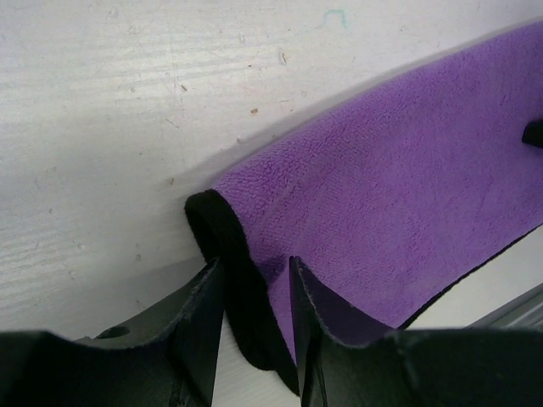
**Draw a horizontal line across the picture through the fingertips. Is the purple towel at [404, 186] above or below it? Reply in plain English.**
In the picture, the purple towel at [404, 186] is above the fingertips.

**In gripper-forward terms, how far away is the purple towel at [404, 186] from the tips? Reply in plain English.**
2.2 inches along the approach axis.

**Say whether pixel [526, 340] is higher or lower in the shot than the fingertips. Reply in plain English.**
In the shot, pixel [526, 340] appears lower than the fingertips.

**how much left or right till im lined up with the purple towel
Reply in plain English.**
Probably 3.3 inches to the right.

